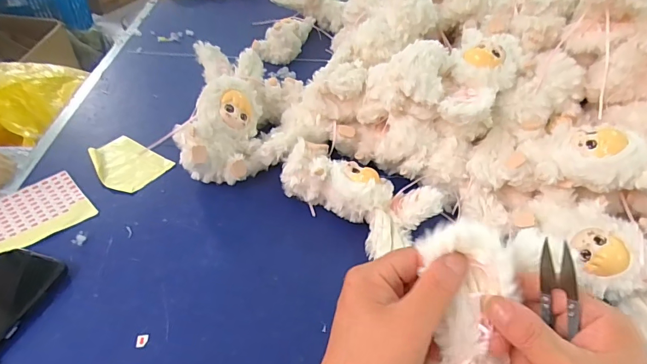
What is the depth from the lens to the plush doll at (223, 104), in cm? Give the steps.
Edges: (209, 43), (206, 183)
True size across the view ≈ 21.3 cm
Size in the image = √((209 - 206)² + (183 - 43)²) = 140 px
Focal length ≈ 400 px
Depth = focal length · true size / size in the image = 400 · 21.3 / 140 = 60.9 cm
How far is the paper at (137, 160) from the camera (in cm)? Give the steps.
Edges: (105, 186), (170, 160)
True size across the view ≈ 10.6 cm
Size in the image = √((170 - 105)² + (186 - 160)²) = 70 px
Depth = focal length · true size / size in the image = 400 · 10.6 / 70 = 60.6 cm
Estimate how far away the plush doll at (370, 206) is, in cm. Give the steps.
Edges: (289, 154), (439, 213)
True size across the view ≈ 21.4 cm
Size in the image = √((439 - 289)² + (213 - 154)²) = 161 px
Depth = focal length · true size / size in the image = 400 · 21.4 / 161 = 53.2 cm
